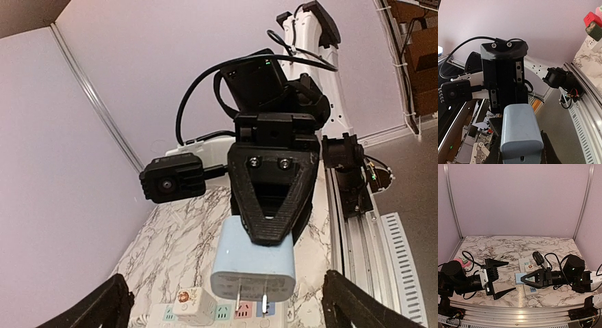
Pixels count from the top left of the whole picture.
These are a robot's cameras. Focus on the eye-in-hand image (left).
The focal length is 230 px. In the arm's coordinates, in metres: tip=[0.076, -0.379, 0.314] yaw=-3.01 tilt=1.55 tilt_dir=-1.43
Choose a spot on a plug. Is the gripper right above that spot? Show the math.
Plug: at (253, 263)
Going straight down, the gripper lands at: (238, 303)
Gap right in the image ~ 0.014 m
Gap up in the image ~ 0.011 m
Image right, in the arm's axes = (cos(yaw), sin(yaw)) = (cos(-3.01), sin(-3.01)) = (-0.991, -0.131)
Image up, in the arm's axes = (-sin(yaw), cos(yaw)) = (0.131, -0.991)
Move = gap right * image right + gap up * image up = 0.014 * (-0.991, -0.131) + 0.011 * (0.131, -0.991) = (-0.012, -0.013) m
Goal = tip + move = (0.076, -0.379) + (-0.012, -0.013) = (0.064, -0.392) m
Length of the move = sqrt((-0.012)**2 + (-0.013)**2) = 0.018 m
Lined up (within 0.02 m)? 0.018 < 0.02, so yes
